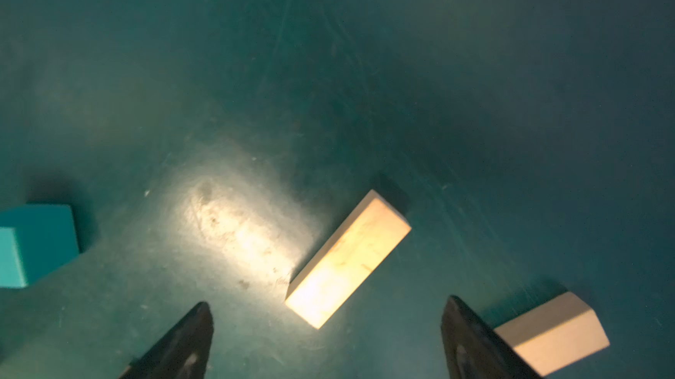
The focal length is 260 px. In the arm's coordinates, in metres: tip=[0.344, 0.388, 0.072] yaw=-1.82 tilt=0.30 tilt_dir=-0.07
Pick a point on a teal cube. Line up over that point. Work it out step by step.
Teal cube: at (19, 243)
Going straight down, the gripper lands at: (321, 255)
Error right in the image ≈ -0.147 m
Error up in the image ≈ 0.009 m
Image right, in the arm's axes = (cos(yaw), sin(yaw)) = (cos(-1.82), sin(-1.82)) = (-0.247, -0.969)
Image up, in the arm's axes = (-sin(yaw), cos(yaw)) = (0.969, -0.247)
Move = error right × image right + error up × image up = -0.147 × (-0.247, -0.969) + 0.009 × (0.969, -0.247) = (0.045, 0.140) m
New position = tip + move = (0.344, 0.388) + (0.045, 0.140) = (0.389, 0.528) m
Length of the move = √(0.045² + 0.140²) = 0.147 m
Lined up already (within 0.02 m)? 0.147 ≥ 0.02, so no
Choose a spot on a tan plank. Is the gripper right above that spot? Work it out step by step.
Tan plank: at (371, 231)
Going straight down, the gripper lands at: (321, 255)
Error right in the image ≈ 0.025 m
Error up in the image ≈ 0.012 m
Image right, in the arm's axes = (cos(yaw), sin(yaw)) = (cos(-1.82), sin(-1.82)) = (-0.247, -0.969)
Image up, in the arm's axes = (-sin(yaw), cos(yaw)) = (0.969, -0.247)
Move = error right × image right + error up × image up = 0.025 × (-0.247, -0.969) + 0.012 × (0.969, -0.247) = (0.005, -0.027) m
New position = tip + move = (0.344, 0.388) + (0.005, -0.027) = (0.349, 0.361) m
Length of the move = √(0.005² + (-0.027)²) = 0.027 m
Lined up (within 0.02 m)? 0.027 ≥ 0.02, so no
